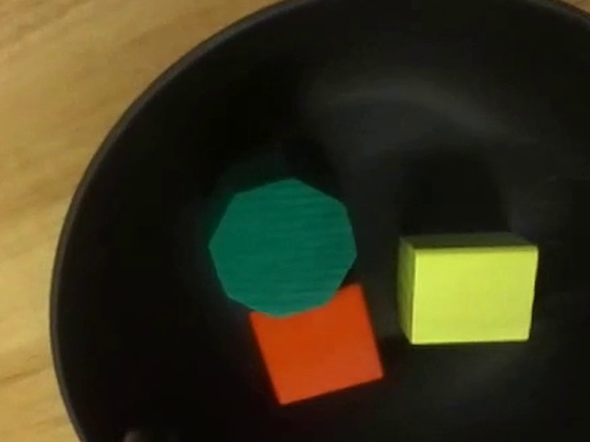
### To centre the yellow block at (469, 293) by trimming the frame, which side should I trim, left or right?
left

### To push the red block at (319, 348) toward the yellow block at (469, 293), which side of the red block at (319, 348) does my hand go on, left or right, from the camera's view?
left

